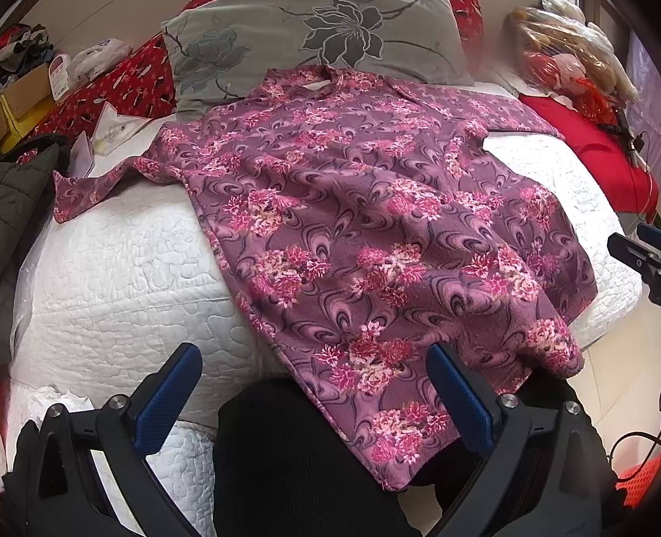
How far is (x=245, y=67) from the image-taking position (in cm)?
38.9

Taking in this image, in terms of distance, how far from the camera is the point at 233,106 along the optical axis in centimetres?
40.0

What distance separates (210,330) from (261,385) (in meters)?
0.071

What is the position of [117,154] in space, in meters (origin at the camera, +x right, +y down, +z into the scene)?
(-0.522, -0.283, 0.455)

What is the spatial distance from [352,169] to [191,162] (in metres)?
0.233

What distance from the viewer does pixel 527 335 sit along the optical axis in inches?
5.79

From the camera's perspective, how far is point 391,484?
14.9 cm

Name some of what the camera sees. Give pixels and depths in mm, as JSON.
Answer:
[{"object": "white quilted bed", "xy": [110, 278], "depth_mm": 241}]

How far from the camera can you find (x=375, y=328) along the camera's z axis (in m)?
0.206

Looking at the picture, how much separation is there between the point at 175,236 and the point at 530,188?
423 mm

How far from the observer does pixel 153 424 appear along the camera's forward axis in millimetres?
59

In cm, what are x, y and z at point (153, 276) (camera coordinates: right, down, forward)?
(-19.1, 0.9, 24.3)

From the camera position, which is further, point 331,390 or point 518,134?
point 518,134

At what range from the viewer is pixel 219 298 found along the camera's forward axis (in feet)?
0.774

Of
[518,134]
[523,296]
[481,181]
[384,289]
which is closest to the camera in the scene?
[523,296]

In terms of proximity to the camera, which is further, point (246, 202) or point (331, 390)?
point (246, 202)

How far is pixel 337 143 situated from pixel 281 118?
0.134 metres

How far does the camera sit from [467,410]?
0.071 m
